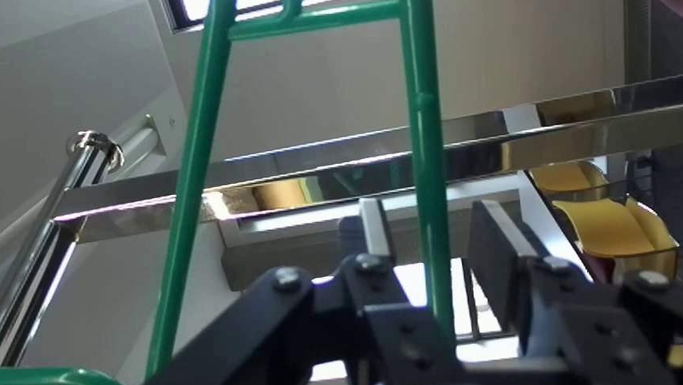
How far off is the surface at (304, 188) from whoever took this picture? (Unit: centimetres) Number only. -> 29.4
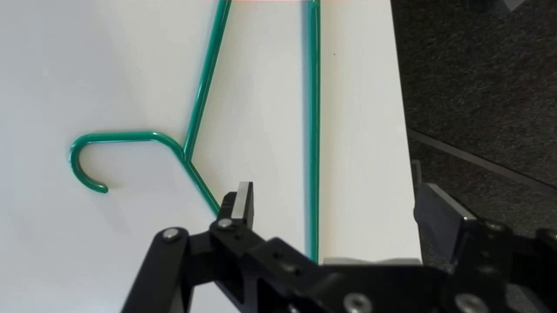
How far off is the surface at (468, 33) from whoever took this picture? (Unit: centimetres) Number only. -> 89.2
